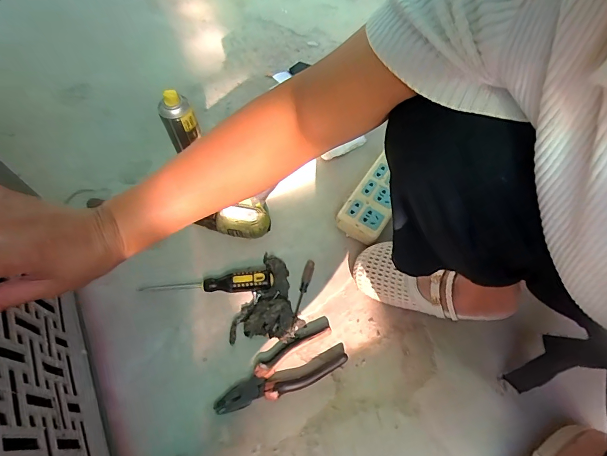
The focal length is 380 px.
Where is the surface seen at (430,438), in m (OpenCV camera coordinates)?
(0.176, 0.293, 0.521)

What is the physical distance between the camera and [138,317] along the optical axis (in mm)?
561

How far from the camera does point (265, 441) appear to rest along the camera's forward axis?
51.4cm

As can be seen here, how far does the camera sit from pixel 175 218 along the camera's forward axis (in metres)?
0.358

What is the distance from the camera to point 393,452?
0.515m

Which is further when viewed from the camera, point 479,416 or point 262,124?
point 479,416

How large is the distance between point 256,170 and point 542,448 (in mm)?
525

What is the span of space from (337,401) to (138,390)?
279 millimetres

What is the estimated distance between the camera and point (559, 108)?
0.172 metres

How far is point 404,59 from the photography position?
228 mm

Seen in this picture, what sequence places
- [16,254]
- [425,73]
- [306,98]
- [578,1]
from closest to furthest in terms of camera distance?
1. [578,1]
2. [425,73]
3. [16,254]
4. [306,98]

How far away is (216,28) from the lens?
0.898 meters

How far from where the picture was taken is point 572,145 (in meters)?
0.175

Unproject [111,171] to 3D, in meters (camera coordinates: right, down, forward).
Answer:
(-0.350, -0.103, 0.693)

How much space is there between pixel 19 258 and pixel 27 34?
983 mm

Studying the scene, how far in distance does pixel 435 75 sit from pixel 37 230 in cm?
30.0

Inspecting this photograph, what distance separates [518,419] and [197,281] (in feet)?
1.703

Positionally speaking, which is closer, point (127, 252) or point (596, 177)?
point (596, 177)

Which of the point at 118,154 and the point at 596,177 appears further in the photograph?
the point at 118,154

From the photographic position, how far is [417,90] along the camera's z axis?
22.9 cm

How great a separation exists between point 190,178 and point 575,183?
291mm

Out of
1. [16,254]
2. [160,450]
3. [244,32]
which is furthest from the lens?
[244,32]

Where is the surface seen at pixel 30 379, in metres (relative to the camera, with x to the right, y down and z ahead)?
(-0.244, 0.135, 0.338)
